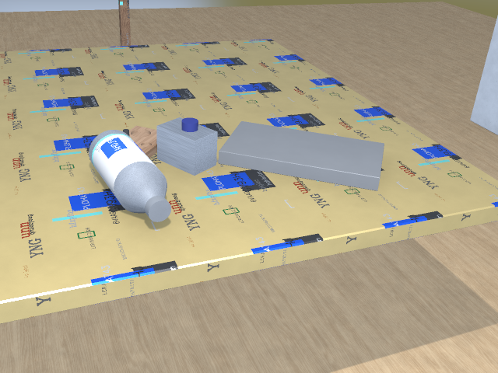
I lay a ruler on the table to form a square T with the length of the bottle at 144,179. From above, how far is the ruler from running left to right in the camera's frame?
32°
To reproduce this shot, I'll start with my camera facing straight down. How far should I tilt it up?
61°
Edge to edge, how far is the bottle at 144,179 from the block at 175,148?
4cm
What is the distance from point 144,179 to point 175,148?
15cm
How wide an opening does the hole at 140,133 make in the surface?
3cm
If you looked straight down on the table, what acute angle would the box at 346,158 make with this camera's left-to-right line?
15°
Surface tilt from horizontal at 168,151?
90°
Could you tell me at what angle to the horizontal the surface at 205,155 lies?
90°
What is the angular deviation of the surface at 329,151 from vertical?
90°
